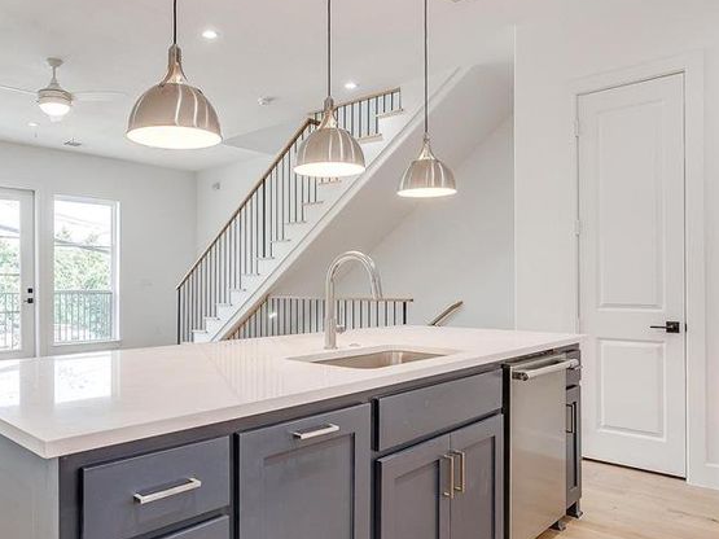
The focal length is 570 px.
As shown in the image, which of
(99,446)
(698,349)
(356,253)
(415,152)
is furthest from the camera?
(415,152)

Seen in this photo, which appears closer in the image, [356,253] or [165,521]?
[165,521]

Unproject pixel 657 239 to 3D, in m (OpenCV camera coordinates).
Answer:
(1.76, -0.18, 3.54)

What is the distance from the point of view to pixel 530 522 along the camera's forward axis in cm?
235

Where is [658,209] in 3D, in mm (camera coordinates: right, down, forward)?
(1765, -353, 3552)

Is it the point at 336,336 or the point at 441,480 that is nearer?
the point at 441,480

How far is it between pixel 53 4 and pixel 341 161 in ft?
8.36

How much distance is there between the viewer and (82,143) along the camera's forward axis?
6975 millimetres

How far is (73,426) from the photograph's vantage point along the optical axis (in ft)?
3.29

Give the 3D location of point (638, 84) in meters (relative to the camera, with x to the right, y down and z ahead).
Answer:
(1.68, -1.12, 3.64)

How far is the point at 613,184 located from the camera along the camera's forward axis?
3706 mm

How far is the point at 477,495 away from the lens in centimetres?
203

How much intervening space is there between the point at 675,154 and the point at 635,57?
66cm

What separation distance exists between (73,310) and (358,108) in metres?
4.75

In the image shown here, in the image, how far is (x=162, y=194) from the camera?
853cm

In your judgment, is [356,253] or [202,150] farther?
[202,150]

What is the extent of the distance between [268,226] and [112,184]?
2826 mm

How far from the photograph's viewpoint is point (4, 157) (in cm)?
680

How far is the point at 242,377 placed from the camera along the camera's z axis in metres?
1.55

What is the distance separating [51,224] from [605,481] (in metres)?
6.95

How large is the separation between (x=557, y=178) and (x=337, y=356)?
2.43 meters

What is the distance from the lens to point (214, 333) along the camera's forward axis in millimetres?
6514

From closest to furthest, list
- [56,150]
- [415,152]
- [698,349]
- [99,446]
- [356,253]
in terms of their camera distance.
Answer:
[99,446] < [356,253] < [698,349] < [415,152] < [56,150]
